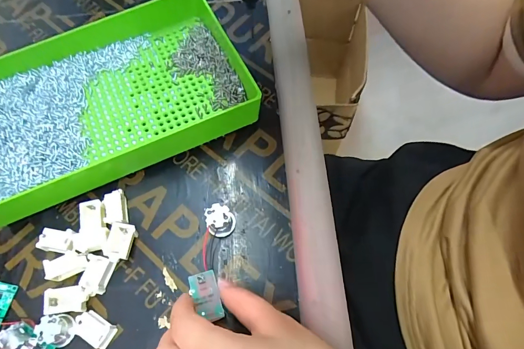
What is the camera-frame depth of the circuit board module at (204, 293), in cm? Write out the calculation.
Edge pixels: (200, 272), (213, 322)
Real size across the line of sight ≈ 3.7 cm
Apparent size = sqrt((213 - 200)^2 + (322 - 272)^2) = 52 px
Focal length ≈ 320 px
Distance from the camera = focal length * real size / apparent size = 320 * 3.7 / 52 = 22.8 cm
